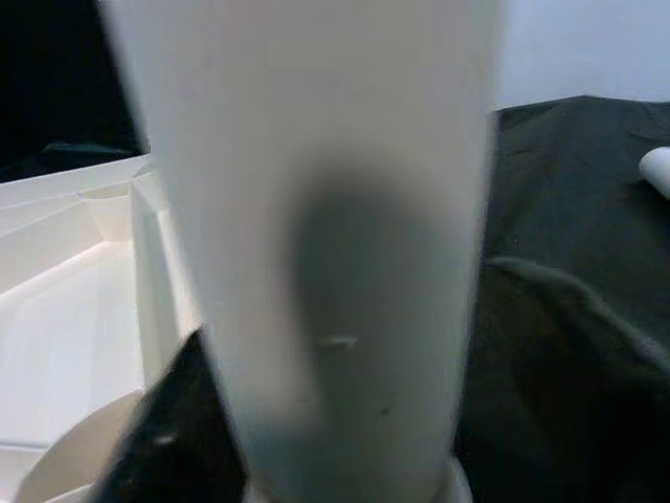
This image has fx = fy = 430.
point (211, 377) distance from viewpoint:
62 mm
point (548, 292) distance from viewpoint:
70 mm
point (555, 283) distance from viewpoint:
73 mm
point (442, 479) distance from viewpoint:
72 mm
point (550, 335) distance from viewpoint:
71 mm
